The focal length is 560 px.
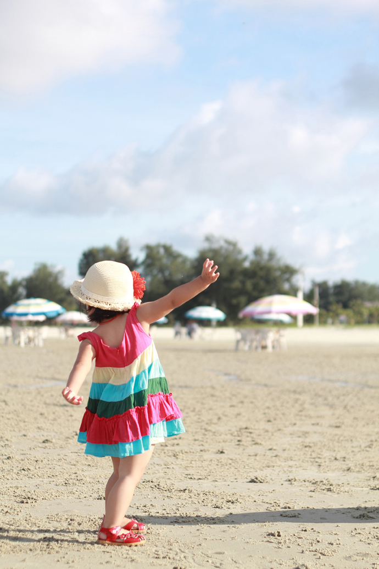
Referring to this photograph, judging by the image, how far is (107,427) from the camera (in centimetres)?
314

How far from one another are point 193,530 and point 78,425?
386 centimetres

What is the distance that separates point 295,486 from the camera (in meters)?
4.37

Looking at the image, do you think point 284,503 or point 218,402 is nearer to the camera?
point 284,503

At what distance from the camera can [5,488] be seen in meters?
4.14

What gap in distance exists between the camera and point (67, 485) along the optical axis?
13.9 ft

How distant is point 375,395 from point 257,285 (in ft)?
193

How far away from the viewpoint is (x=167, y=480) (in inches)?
177

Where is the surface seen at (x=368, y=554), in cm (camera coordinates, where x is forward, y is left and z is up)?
(291, -94, -141)

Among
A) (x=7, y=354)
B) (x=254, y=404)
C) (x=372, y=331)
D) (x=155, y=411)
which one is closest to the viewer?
(x=155, y=411)

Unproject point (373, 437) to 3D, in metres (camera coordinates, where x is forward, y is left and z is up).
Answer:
(6.42, -2.12, -1.77)

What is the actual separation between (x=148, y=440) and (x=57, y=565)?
0.76m

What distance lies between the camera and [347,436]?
6504 millimetres

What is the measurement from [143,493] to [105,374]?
1371 millimetres

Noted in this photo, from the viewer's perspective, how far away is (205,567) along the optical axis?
271 centimetres

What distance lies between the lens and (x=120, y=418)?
10.2ft

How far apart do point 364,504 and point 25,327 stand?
24.8 m

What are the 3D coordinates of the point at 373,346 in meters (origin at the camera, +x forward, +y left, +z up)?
(28.44, -9.41, -3.17)

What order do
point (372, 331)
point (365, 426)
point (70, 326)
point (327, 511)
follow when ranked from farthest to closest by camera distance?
point (372, 331) → point (70, 326) → point (365, 426) → point (327, 511)

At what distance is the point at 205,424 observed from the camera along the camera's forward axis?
7.19m

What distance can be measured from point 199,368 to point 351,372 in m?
4.09

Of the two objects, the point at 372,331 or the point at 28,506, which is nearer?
the point at 28,506

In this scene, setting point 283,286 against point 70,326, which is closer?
point 70,326
